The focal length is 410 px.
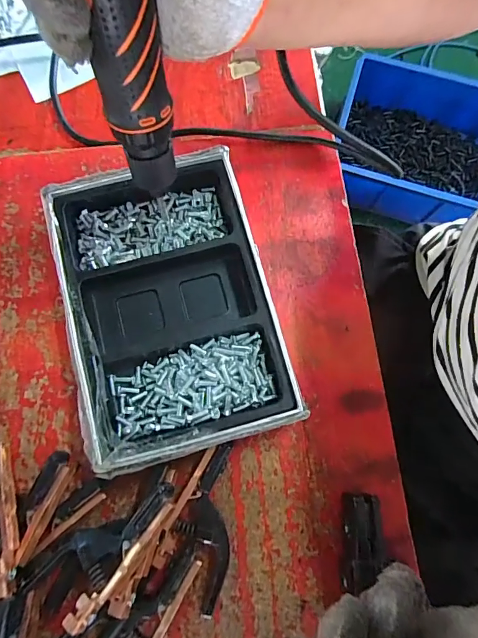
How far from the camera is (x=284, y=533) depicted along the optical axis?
31.5 centimetres

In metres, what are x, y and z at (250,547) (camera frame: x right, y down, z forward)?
(0.009, 0.172, 0.312)

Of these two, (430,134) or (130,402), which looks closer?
(130,402)

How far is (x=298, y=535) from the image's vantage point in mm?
315

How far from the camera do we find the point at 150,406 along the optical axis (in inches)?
12.55

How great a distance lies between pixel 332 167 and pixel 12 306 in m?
0.310

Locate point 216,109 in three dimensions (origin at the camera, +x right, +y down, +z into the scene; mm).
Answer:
(-22, -200, 392)

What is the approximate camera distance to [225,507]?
1.035 ft

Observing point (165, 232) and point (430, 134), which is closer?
point (165, 232)

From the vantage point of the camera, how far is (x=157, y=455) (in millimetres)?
283

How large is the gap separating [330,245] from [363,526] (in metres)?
0.225

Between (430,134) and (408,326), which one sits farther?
(430,134)

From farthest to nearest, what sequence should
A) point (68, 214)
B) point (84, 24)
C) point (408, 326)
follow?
1. point (408, 326)
2. point (68, 214)
3. point (84, 24)

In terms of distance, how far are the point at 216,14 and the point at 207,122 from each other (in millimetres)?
205

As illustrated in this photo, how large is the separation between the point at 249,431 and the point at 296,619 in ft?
0.474

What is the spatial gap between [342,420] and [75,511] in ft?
0.700

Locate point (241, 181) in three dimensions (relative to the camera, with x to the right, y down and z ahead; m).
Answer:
(0.002, -0.126, 0.376)

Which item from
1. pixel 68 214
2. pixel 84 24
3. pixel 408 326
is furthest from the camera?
pixel 408 326

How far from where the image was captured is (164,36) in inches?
8.50

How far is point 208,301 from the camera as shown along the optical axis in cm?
34.4

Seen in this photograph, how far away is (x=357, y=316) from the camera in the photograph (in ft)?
1.175

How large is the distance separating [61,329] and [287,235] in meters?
0.211

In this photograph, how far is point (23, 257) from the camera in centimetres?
35.1
